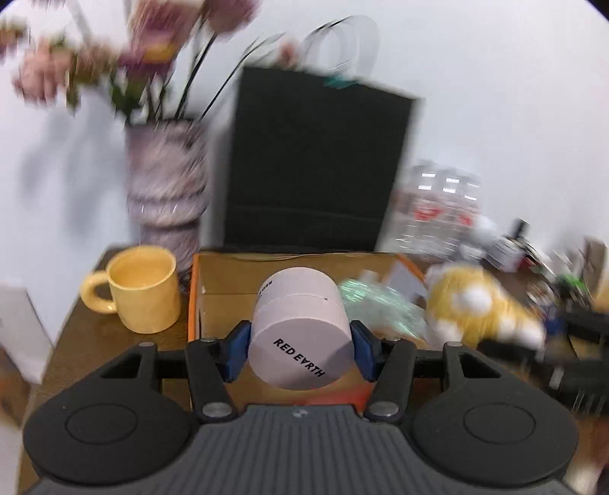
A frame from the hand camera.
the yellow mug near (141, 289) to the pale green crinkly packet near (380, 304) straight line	0.292 m
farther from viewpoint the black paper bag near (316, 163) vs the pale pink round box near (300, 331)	The black paper bag
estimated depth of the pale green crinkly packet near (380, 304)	0.353 m
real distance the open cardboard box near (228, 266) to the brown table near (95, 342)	0.218 m
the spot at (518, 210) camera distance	0.644 m
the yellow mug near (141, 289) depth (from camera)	0.284 m
